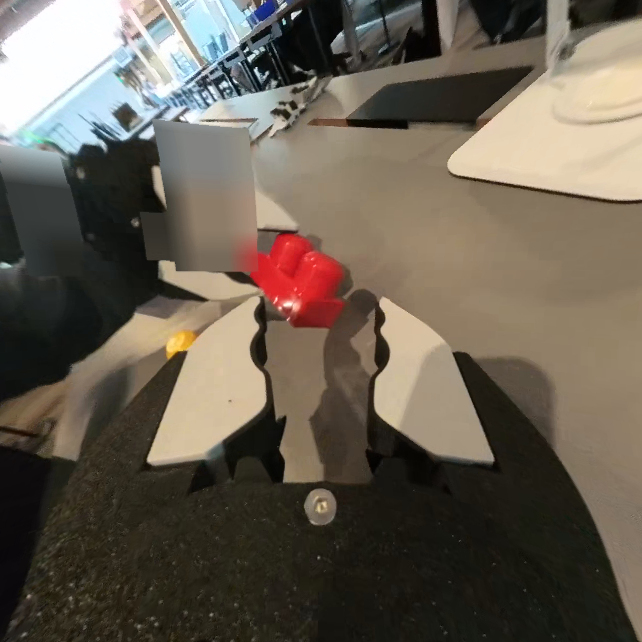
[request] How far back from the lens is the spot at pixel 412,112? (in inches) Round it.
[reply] 14 inches
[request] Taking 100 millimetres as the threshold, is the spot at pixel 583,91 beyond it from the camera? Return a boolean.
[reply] true
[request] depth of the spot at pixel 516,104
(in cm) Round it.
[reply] 27 centimetres
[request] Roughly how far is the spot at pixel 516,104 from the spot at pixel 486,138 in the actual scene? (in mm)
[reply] 53 millimetres
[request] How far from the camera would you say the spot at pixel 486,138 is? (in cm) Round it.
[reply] 26 centimetres
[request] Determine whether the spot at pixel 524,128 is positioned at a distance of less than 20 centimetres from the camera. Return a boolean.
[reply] false
